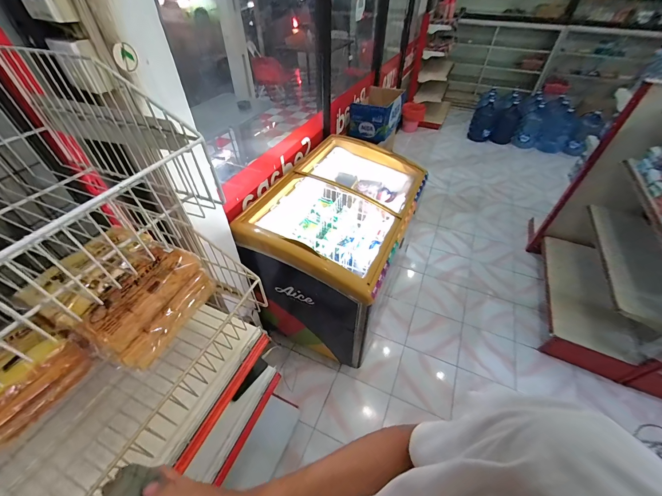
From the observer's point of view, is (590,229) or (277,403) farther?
(590,229)

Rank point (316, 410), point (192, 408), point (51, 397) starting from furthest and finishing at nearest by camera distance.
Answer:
point (316, 410) → point (192, 408) → point (51, 397)

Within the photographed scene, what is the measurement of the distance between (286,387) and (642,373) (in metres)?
1.750

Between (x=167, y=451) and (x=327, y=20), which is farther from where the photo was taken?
(x=327, y=20)

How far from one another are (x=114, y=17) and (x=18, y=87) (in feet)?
0.692

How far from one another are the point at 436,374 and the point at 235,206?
1.303 metres

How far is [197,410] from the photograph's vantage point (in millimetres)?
641

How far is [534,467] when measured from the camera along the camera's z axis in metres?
0.186

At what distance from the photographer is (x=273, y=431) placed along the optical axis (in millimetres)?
1244

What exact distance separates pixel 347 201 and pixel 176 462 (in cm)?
131.1

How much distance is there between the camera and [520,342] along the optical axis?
162.3 centimetres

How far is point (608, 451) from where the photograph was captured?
0.578 feet

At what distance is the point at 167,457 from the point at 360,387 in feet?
3.468

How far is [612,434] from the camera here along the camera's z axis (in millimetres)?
186

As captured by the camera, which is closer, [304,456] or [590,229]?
[304,456]

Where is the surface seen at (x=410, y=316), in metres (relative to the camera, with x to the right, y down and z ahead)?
(0.497, 0.431, 1.748)

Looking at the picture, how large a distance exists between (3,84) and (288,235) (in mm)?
1043

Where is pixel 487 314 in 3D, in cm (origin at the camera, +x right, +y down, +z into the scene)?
(99.3, 42.1, 176.3)

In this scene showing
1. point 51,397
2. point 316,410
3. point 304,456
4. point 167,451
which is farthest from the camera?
point 316,410

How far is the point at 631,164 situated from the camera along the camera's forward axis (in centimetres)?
162.5

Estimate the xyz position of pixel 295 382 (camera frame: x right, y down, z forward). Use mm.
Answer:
(-174, 666, 1382)

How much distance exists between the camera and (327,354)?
4.745ft

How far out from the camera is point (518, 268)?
1.938 metres
